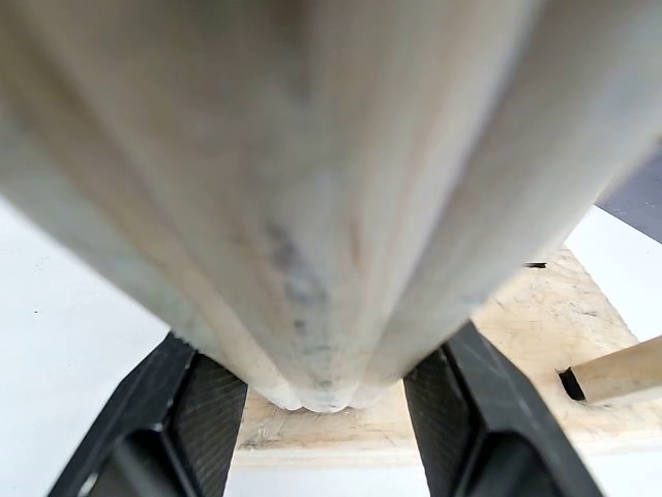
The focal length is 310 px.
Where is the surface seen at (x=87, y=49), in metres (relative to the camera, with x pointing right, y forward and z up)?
(-0.023, 0.030, 0.021)

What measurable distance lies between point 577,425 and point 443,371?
0.120 metres

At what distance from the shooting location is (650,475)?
0.425 feet

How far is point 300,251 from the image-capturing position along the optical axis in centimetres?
4.5

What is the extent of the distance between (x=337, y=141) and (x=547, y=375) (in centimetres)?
17.1

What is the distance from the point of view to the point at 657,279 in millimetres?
237

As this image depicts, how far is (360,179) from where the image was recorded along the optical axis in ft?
0.123

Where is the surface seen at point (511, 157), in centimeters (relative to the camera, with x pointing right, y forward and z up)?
(2.1, 3.7, 1.3)

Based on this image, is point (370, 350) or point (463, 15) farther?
point (370, 350)

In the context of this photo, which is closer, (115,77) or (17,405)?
(115,77)

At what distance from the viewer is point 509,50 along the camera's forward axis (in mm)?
30

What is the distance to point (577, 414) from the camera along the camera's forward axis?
138 mm

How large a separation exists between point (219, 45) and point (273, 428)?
0.110m

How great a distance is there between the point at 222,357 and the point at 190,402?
0.010 meters

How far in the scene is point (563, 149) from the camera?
0.036 meters

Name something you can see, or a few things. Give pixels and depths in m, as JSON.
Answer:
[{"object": "leg", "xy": [311, 187], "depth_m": 0.038}]

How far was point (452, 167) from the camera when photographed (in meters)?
0.038

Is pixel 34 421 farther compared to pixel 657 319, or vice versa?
pixel 657 319
